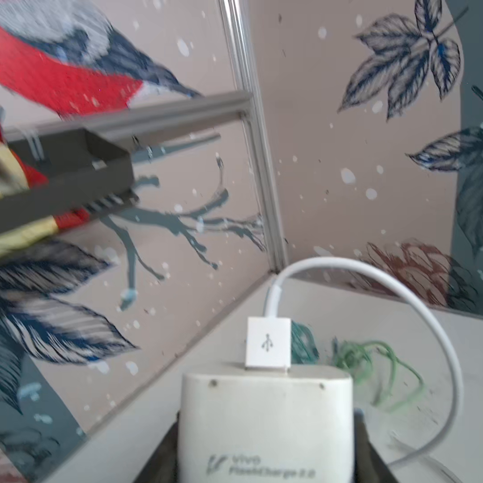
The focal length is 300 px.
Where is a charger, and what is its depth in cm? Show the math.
Location: (264, 442)
Edge pixels: (177, 450), (354, 450)
Span in pixels = 354 - 177 = 177 px
Physical span ≈ 4.5 cm
Distance from the camera = focal length * physical span / span in pixels = 300 * 4.5 / 177 = 7.6 cm
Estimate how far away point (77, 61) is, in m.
0.453
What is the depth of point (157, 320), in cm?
61.6
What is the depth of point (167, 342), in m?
0.635
